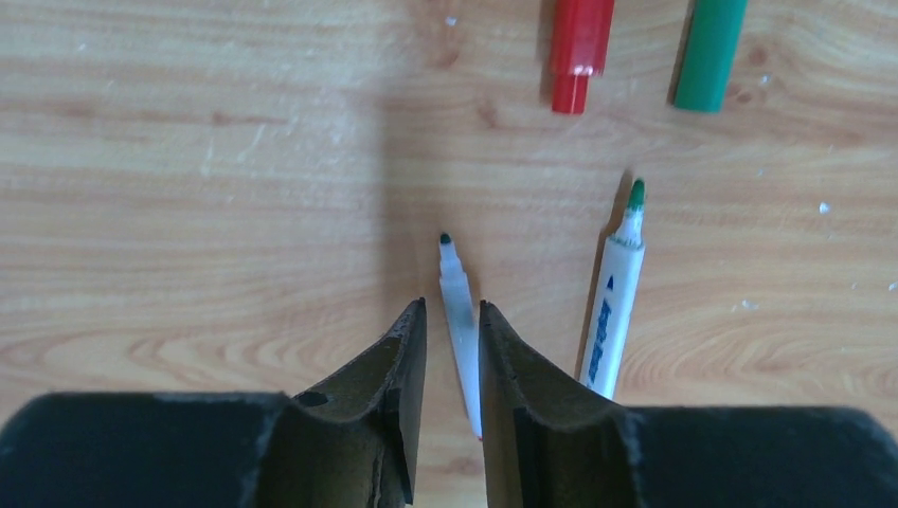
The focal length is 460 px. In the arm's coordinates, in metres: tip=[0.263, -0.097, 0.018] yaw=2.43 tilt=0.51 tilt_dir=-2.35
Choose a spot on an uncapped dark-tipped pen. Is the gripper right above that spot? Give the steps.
Uncapped dark-tipped pen: pixel (459, 318)
Going straight down, the gripper lands at: (452, 304)
Error right in the picture ~ 0.002 m
Error up in the picture ~ -0.006 m
Picture right, in the arm's axes = (cos(yaw), sin(yaw)) = (cos(2.43), sin(2.43)) = (-0.757, 0.653)
Picture up, in the arm's axes = (-sin(yaw), cos(yaw)) = (-0.653, -0.757)
Move = error right * picture right + error up * picture up = 0.002 * (-0.757, 0.653) + (-0.006) * (-0.653, -0.757) = (0.002, 0.006) m
Target = tip + move = (0.263, -0.097) + (0.002, 0.006) = (0.265, -0.091) m
Length of the move = sqrt(0.002**2 + 0.006**2) = 0.006 m
Lined up (within 0.02 m)? 0.006 < 0.02, so yes
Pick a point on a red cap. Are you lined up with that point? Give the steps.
Red cap: pixel (578, 48)
Going straight down, the gripper lands at: (452, 304)
Error right in the picture ~ 0.030 m
Error up in the picture ~ 0.079 m
Picture right, in the arm's axes = (cos(yaw), sin(yaw)) = (cos(2.43), sin(2.43)) = (-0.757, 0.653)
Picture up, in the arm's axes = (-sin(yaw), cos(yaw)) = (-0.653, -0.757)
Move = error right * picture right + error up * picture up = 0.030 * (-0.757, 0.653) + 0.079 * (-0.653, -0.757) = (-0.074, -0.040) m
Target = tip + move = (0.263, -0.097) + (-0.074, -0.040) = (0.189, -0.137) m
Length of the move = sqrt((-0.074)**2 + (-0.040)**2) = 0.084 m
Lined up (within 0.02 m)? 0.084 >= 0.02, so no
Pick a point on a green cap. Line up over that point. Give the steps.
Green cap: pixel (711, 54)
Going straight down, the gripper lands at: (452, 304)
Error right in the picture ~ 0.067 m
Error up in the picture ~ 0.079 m
Picture right, in the arm's axes = (cos(yaw), sin(yaw)) = (cos(2.43), sin(2.43)) = (-0.757, 0.653)
Picture up, in the arm's axes = (-sin(yaw), cos(yaw)) = (-0.653, -0.757)
Move = error right * picture right + error up * picture up = 0.067 * (-0.757, 0.653) + 0.079 * (-0.653, -0.757) = (-0.102, -0.016) m
Target = tip + move = (0.263, -0.097) + (-0.102, -0.016) = (0.161, -0.113) m
Length of the move = sqrt((-0.102)**2 + (-0.016)**2) = 0.103 m
Lined up already (within 0.02 m)? 0.103 >= 0.02, so no
